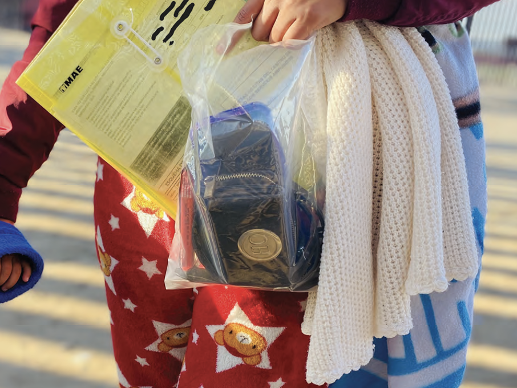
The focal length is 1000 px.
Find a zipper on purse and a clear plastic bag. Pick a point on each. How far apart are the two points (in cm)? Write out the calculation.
Zipper on purse: pixel (227, 177), depth ~ 117.3 cm
Clear plastic bag: pixel (249, 166), depth ~ 116.8 cm
Offset in the image plane ~ 2.7 cm
Depth offset = 117.3 - 116.8 = 0.5 cm
Distance = sqrt(offset in the image plane**2 + depth offset**2) = sqrt(2.7**2 + 0.5**2) = 2.7 cm
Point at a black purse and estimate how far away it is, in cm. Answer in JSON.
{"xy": [251, 211], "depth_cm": 116.8}
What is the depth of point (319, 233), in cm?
122.0
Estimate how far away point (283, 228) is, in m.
1.176
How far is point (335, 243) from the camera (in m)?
1.198
